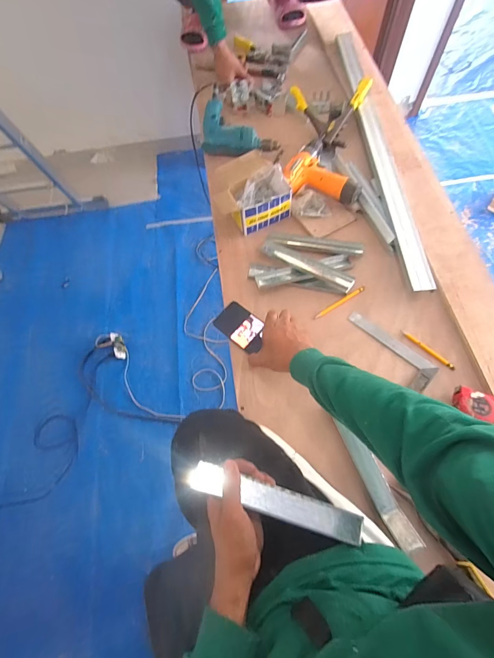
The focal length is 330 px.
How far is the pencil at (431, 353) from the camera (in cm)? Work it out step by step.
Edge pixels: (403, 332), (454, 369)
Physical span parallel to the image plane ≈ 13.0 cm
Span in the image = √((454 - 403)² + (369 - 332)²) = 63 px
Depth = focal length · physical span / span in the image = 330 · 13.0 / 63 = 68.1 cm
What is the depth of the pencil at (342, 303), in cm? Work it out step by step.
Edge pixels: (315, 318), (363, 287)
Physical span parallel to the image plane ≈ 12.7 cm
Span in the image = √((363 - 315)² + (318 - 287)²) = 57 px
Depth = focal length · physical span / span in the image = 330 · 12.7 / 57 = 73.5 cm
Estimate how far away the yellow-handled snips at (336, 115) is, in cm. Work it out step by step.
Edge pixels: (290, 88), (371, 87)
Physical span parallel to the image plane ≈ 22.5 cm
Span in the image = √((371 - 290)² + (88 - 87)²) = 81 px
Depth = focal length · physical span / span in the image = 330 · 22.5 / 81 = 91.7 cm
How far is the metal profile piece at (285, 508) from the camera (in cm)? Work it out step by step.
Edge pixels: (189, 473), (362, 532)
Physical span parallel to the image plane ≈ 24.5 cm
Span in the image = √((362 - 189)² + (532 - 473)²) = 183 px
Depth = focal length · physical span / span in the image = 330 · 24.5 / 183 = 44.2 cm
